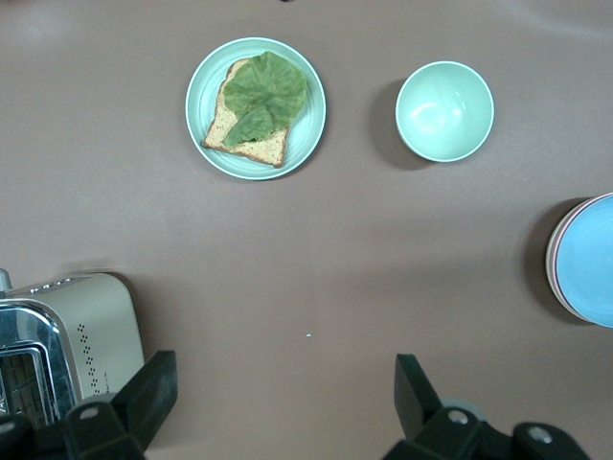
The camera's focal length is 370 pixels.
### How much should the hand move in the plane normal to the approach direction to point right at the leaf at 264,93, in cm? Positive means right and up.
[-5.3, 22.8]

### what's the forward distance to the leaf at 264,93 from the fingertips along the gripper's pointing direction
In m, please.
0.378

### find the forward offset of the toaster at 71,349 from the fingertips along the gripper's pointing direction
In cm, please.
23.2

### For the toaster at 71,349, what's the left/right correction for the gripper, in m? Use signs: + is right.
-0.251

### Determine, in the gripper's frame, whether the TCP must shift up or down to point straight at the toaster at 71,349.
down

